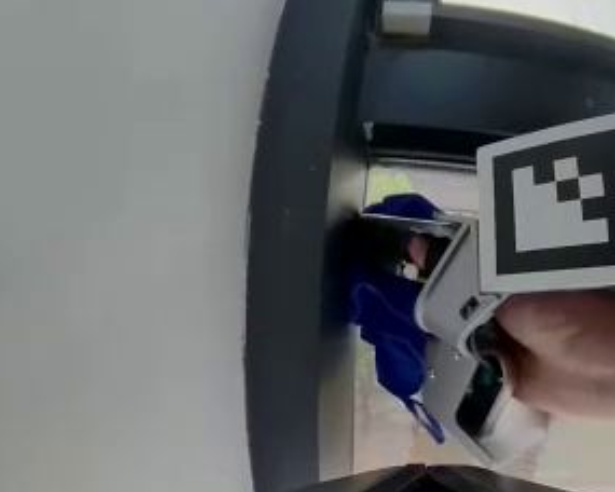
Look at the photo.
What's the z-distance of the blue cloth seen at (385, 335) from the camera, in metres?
Around 0.198 metres.
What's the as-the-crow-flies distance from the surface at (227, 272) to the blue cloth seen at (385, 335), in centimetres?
About 10.3 centimetres.
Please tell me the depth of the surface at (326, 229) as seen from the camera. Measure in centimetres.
Roughly 16.9 centimetres from the viewpoint.
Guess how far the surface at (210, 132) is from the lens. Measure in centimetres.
Approximately 15.3 centimetres.
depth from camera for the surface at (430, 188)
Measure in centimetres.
That's 28.6 centimetres.
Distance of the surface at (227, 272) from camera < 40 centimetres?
Yes.
